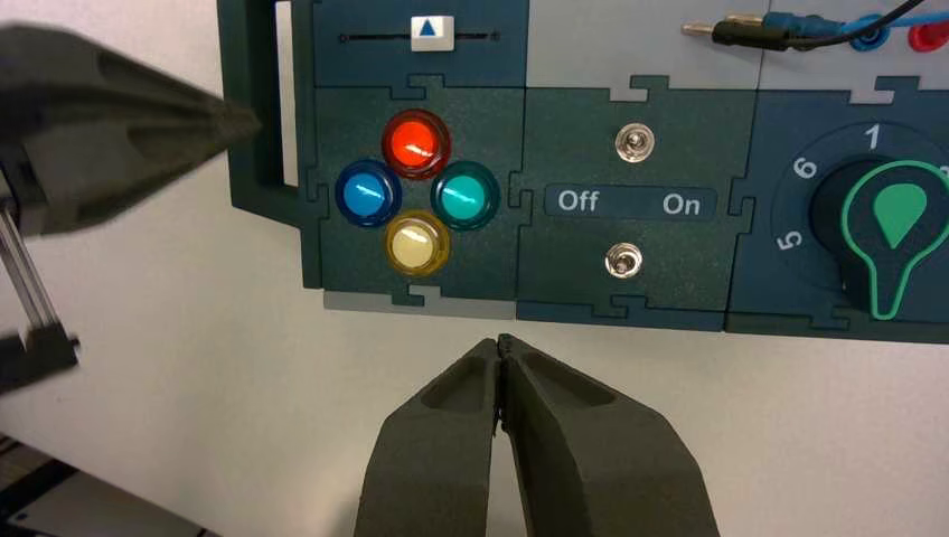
Prompt: Could you tell me the width of the twin toggle (centimetres)?
Response: 1.7 centimetres.

Prompt: the depth at the bottom switch?
(1) 10.5 centimetres (2) 22.3 centimetres (3) 4.9 centimetres
Response: 2

Prompt: What width must the gripper clear to close on the bottom switch (centimetres)?
Response: 1.7 centimetres.

Prompt: Find the real distance, not the image one, between the twin toggle at [635, 141] and the green-outlined knob at [896, 224].
(1) 10.6 centimetres (2) 18.8 centimetres (3) 6.0 centimetres (4) 33.2 centimetres
Response: 1

Prompt: For this image, determine the depth of the twin toggle.
(1) 21.2 centimetres (2) 9.7 centimetres (3) 101.1 centimetres (4) 46.3 centimetres
Response: 1

